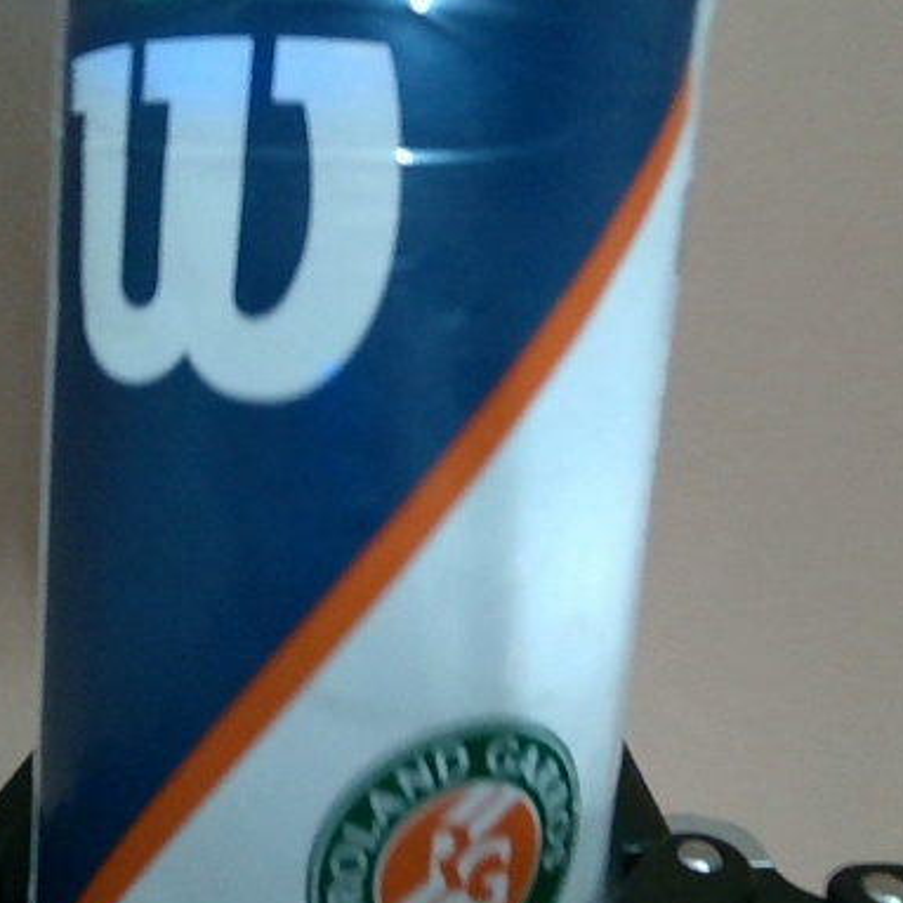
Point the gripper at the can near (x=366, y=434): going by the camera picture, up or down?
Up.
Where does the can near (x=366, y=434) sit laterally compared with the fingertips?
Right: 0.8 cm.
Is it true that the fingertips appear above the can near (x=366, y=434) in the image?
No.
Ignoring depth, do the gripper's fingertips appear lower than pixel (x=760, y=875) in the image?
No.
